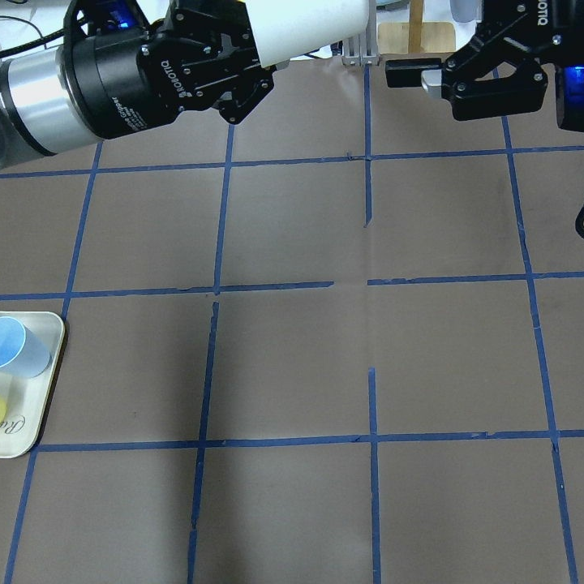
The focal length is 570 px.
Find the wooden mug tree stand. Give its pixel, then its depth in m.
(417, 36), 1.167 m
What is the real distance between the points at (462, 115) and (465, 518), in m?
0.552
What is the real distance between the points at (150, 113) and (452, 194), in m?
0.600
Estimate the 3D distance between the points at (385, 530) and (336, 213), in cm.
49.2
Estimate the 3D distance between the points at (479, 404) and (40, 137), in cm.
61.6
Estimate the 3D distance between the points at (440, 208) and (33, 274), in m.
0.672
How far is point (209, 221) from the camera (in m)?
0.945
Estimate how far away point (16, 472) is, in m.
0.796
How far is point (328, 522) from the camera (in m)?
0.741
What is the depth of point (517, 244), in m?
0.898
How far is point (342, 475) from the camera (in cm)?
76.7
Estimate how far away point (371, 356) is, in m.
0.834
